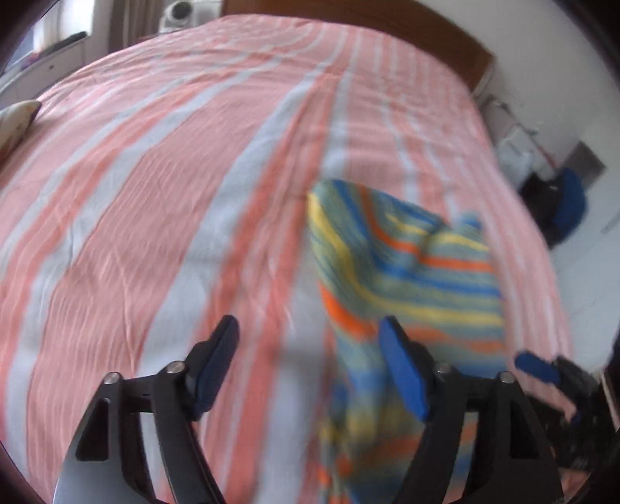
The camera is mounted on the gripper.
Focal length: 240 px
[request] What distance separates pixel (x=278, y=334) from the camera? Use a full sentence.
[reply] The z-distance from the camera to pixel (x=278, y=334) is 125 mm.
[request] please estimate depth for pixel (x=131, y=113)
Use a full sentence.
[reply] As far as I can tell, pixel (x=131, y=113) is 178 mm from the camera.
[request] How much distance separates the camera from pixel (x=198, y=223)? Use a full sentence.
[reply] The camera is separated from pixel (x=198, y=223) by 142 mm.
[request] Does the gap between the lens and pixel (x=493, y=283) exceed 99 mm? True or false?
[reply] True
